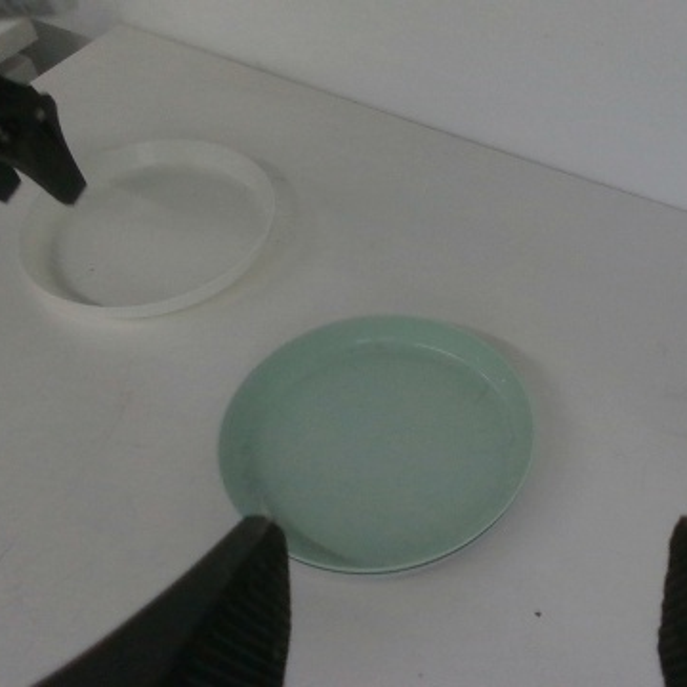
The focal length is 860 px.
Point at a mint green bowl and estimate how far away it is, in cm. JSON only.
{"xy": [376, 439], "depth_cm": 51.9}
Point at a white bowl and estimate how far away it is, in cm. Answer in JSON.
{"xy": [159, 228], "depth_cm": 65.4}
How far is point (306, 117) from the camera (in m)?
0.74
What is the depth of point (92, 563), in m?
0.48
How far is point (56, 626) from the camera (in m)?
0.46
